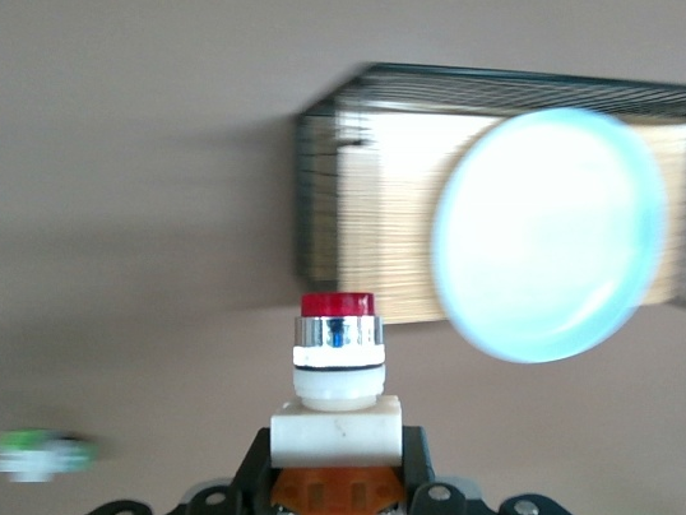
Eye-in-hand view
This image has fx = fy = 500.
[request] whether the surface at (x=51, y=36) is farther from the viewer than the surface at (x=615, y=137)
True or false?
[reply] True.
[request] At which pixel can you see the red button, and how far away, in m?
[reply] (x=338, y=365), 0.147 metres
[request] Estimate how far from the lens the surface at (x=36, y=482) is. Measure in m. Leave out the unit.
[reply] 0.481
